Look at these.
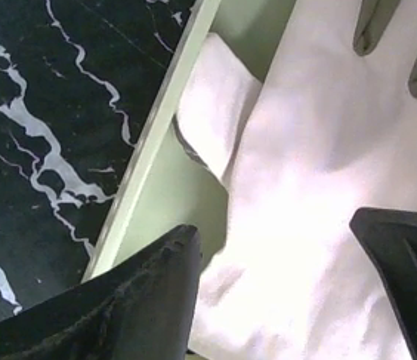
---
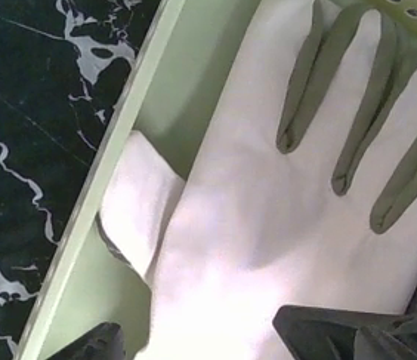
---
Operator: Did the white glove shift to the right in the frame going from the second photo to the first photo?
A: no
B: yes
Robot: B
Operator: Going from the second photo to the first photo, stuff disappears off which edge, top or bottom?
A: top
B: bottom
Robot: A
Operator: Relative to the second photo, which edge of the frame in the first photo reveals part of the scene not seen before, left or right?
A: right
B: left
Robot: B
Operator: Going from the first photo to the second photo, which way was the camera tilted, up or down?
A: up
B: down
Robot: A
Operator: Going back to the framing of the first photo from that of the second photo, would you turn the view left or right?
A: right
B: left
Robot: B
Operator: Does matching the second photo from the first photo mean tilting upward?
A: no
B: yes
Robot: B
